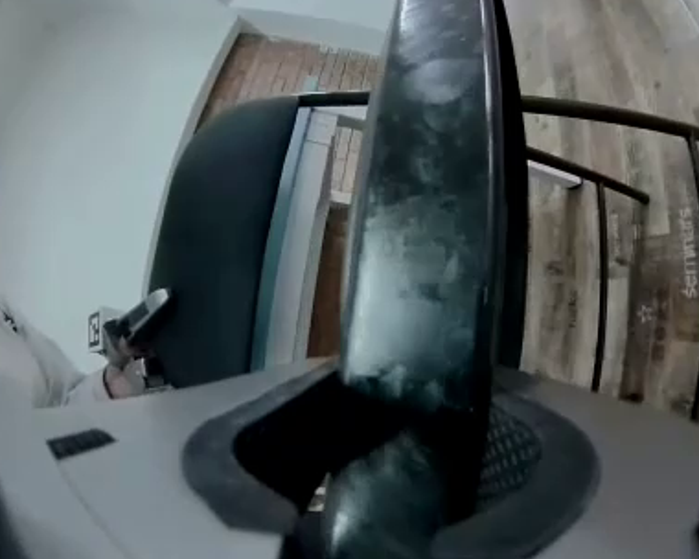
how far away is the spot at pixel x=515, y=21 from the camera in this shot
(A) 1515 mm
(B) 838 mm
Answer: B
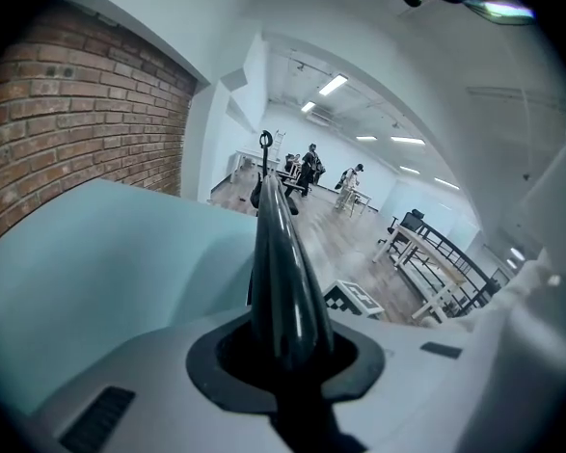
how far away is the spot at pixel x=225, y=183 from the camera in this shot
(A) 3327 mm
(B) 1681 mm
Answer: A
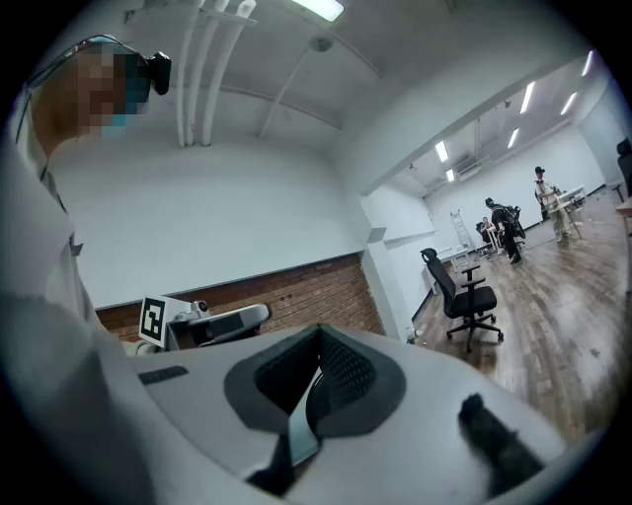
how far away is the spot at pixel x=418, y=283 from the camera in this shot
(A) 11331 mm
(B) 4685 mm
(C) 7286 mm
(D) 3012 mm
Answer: D
